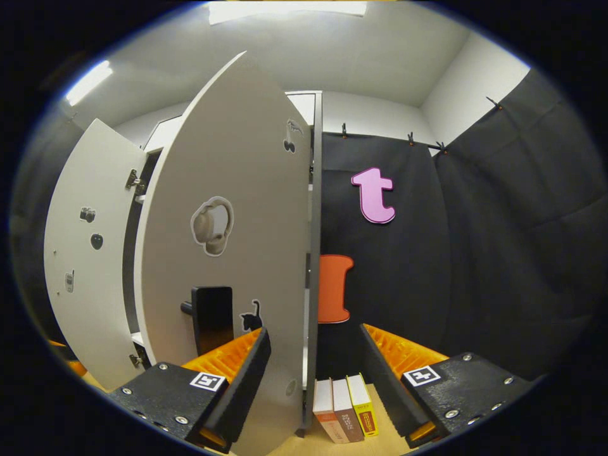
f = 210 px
Euclidean the surface at (337, 114)–the surface at (375, 114)	0.36 meters
distance from the surface at (375, 312) to the surface at (304, 196)	0.62 meters
the surface at (343, 270) distance to camera	0.74 meters
camera depth of the surface at (375, 312)	0.69 meters
the surface at (375, 114) range from camera	1.50 meters
more distant: the surface at (304, 196) or the surface at (349, 262)	the surface at (349, 262)
farther of the surface at (337, 114) and the surface at (377, 216)	the surface at (337, 114)
